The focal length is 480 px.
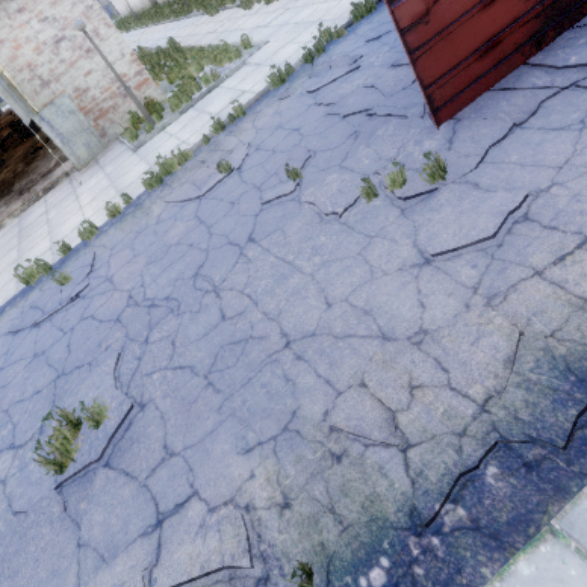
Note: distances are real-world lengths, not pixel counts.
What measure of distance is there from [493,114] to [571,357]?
3402 millimetres

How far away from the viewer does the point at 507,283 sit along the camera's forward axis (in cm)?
445

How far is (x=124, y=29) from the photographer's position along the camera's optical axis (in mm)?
40571

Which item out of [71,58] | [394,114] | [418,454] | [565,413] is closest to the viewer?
[565,413]

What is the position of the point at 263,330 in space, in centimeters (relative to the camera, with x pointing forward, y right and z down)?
(544, -36, 37)

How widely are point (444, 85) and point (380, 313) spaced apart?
10.4 feet

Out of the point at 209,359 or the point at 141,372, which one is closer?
the point at 209,359

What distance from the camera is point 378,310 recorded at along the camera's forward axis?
4.88m

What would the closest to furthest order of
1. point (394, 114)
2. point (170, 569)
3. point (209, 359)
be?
1. point (170, 569)
2. point (209, 359)
3. point (394, 114)

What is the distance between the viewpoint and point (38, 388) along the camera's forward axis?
6823 mm

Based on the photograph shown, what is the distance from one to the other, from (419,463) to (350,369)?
1.02 m

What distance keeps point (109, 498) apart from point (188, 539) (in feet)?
3.62

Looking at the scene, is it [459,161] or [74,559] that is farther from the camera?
[459,161]

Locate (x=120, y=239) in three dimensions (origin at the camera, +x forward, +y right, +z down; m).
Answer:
(8.95, -3.38, -1.05)

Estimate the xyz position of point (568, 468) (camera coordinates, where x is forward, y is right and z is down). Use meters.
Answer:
(3.43, 1.62, 1.01)

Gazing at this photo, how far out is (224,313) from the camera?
594 cm

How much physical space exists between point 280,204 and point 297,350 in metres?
2.71

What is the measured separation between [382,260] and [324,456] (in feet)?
6.89

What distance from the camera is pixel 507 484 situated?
3507 millimetres

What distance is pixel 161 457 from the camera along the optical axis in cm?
493

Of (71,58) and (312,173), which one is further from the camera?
(71,58)

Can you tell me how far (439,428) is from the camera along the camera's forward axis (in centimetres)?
392

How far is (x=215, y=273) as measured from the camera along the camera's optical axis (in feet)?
21.7
